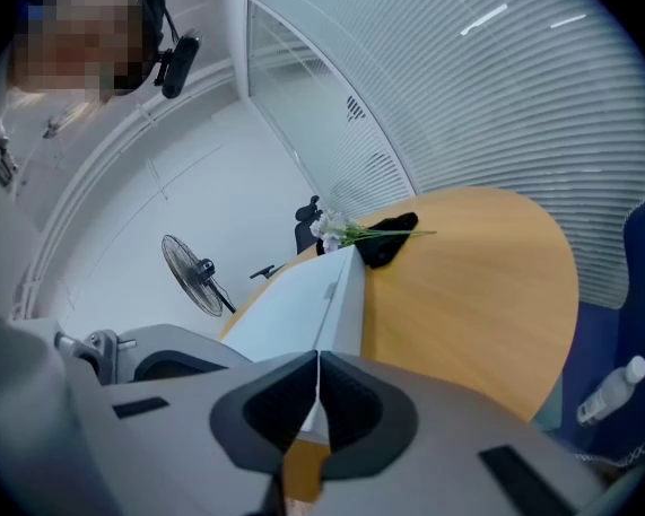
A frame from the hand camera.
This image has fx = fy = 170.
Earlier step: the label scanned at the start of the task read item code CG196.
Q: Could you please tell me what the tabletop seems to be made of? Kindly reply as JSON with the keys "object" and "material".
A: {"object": "tabletop", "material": "wood or wood-effect laminate"}
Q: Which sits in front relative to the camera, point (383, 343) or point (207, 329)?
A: Point (383, 343).
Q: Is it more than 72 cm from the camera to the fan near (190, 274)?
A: Yep.
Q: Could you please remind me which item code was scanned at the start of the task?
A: Item code CG196.
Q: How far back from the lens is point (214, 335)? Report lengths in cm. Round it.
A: 170 cm.
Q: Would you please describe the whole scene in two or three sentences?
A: The view shows a bright indoor room with white walls and blinds, seen at a tilted angle past a gripper with black jaws. A light brown table with a rounded end holds a white box-like object, some pale flowers and a black item. A fan and part of a black chair are beyond the table, a bottle is at the right, and a person with a blurred face is partly visible at the top left.
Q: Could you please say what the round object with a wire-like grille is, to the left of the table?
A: It is an electric fan.
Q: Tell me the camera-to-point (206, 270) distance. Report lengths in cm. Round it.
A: 122 cm.
